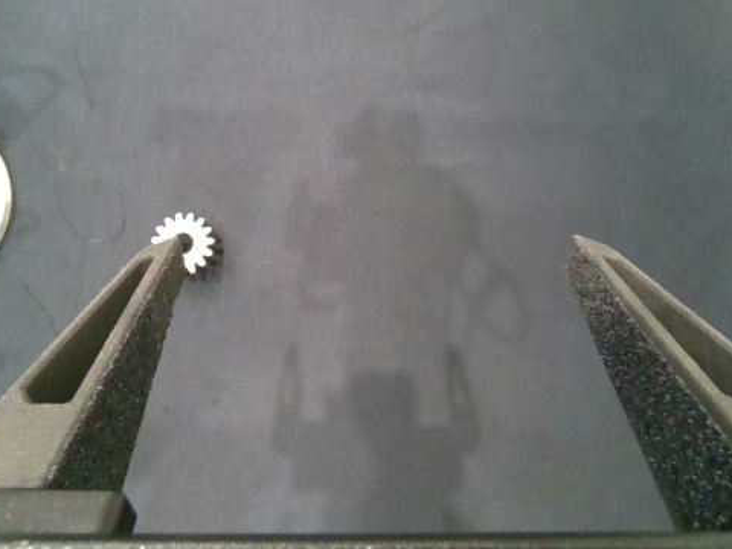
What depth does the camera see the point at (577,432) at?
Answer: 32.9 cm
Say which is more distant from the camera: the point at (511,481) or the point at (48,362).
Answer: the point at (511,481)
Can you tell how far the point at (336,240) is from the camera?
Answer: 34.7 cm
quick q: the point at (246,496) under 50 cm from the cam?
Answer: yes
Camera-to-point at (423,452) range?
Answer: 32.4 cm
